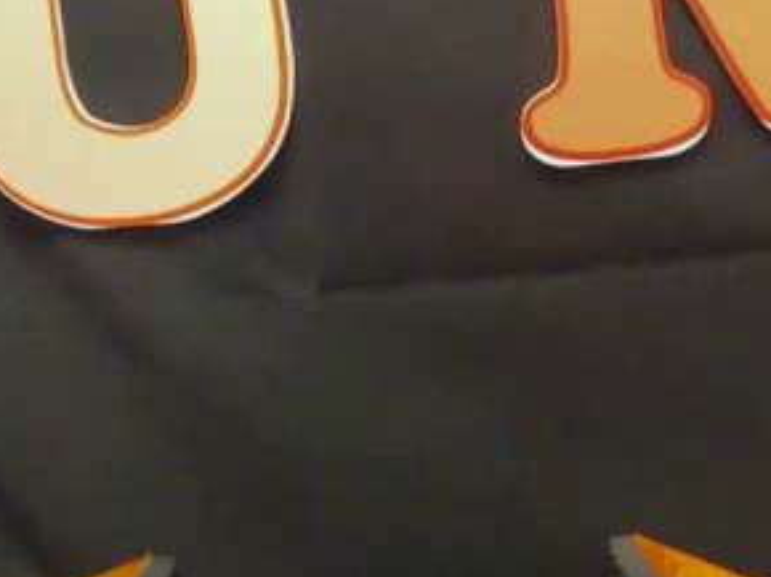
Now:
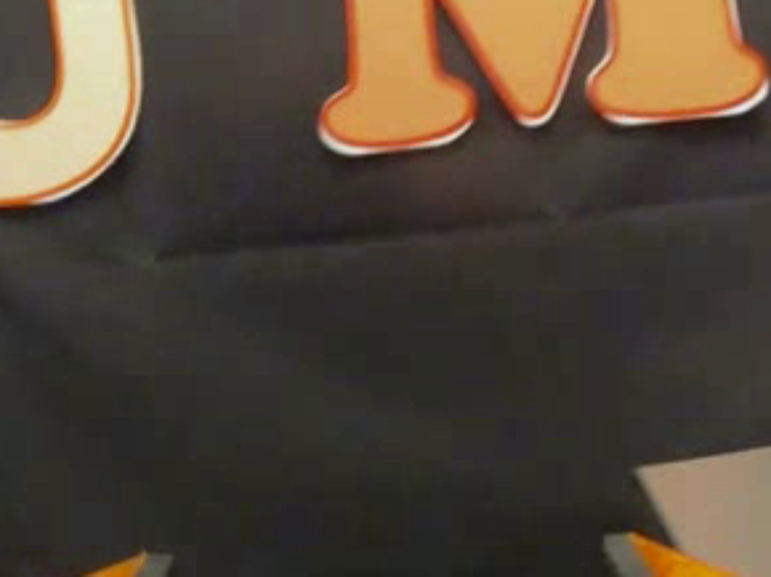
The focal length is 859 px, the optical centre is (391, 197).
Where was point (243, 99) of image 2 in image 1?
[422, 97]
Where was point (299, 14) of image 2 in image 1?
out of view
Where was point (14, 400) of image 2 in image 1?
[138, 450]
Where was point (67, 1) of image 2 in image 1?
out of view
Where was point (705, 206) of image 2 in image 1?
out of view
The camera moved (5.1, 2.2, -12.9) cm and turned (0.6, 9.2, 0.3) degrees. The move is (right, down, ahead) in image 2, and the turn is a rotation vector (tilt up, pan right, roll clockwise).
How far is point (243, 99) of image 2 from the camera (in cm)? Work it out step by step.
Same point in image 1: (422, 97)
Lens distortion: too large to triangulate
Depth ≈ 65.9 cm
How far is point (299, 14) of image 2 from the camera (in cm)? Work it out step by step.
Same point in image 1: out of view, so can't triangulate
Depth ≈ 64.7 cm
